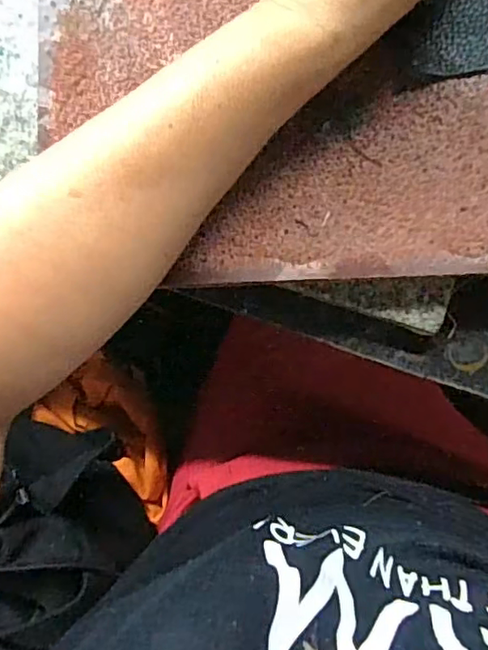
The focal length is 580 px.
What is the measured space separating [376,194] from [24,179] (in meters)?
0.151

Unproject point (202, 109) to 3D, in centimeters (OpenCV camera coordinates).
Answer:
(-1.6, -8.2, 21.3)

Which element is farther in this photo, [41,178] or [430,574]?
[430,574]

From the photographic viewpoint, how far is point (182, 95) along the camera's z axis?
8.37 inches

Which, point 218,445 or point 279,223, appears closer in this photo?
point 279,223

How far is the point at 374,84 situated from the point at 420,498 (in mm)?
246

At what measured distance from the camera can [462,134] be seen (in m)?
0.260

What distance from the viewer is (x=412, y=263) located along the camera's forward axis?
263mm

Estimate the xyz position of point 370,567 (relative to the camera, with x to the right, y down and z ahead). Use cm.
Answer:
(6.1, 11.6, 29.3)

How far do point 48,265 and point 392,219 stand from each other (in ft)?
0.494

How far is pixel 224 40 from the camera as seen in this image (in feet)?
0.707

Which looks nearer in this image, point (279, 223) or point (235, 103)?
point (235, 103)

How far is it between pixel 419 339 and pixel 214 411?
0.859 feet

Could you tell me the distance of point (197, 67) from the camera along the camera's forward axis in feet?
0.703

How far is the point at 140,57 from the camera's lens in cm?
27.1

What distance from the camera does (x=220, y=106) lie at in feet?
0.702

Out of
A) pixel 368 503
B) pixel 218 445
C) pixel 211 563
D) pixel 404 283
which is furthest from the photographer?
pixel 218 445

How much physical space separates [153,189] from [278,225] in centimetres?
7.0

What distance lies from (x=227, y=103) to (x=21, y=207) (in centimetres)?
8.6

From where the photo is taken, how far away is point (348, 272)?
26.5cm

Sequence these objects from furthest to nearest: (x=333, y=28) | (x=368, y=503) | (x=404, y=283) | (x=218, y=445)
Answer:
1. (x=218, y=445)
2. (x=368, y=503)
3. (x=404, y=283)
4. (x=333, y=28)

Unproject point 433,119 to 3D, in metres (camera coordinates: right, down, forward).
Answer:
(0.085, -0.094, 0.261)

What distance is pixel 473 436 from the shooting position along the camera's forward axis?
0.515 meters
